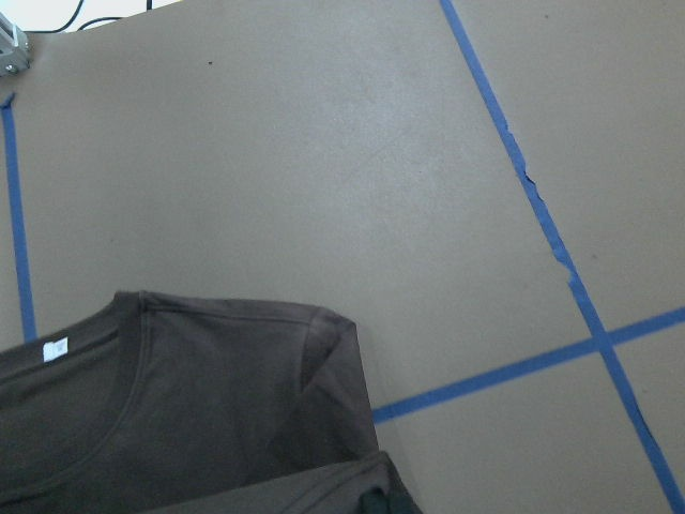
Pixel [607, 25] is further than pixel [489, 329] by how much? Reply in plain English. The difference in camera distance, pixel [607, 25] minus pixel [489, 329], is 6.8 centimetres.
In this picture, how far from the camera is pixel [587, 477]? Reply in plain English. Along the camera's viewing axis, pixel [587, 477] is 31.9 centimetres out.
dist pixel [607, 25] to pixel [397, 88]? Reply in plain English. distance from pixel [607, 25] to pixel [397, 88] is roughly 18.8 centimetres
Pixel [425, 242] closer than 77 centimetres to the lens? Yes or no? yes
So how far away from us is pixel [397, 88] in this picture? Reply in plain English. Pixel [397, 88] has a depth from the camera of 41.7 centimetres.
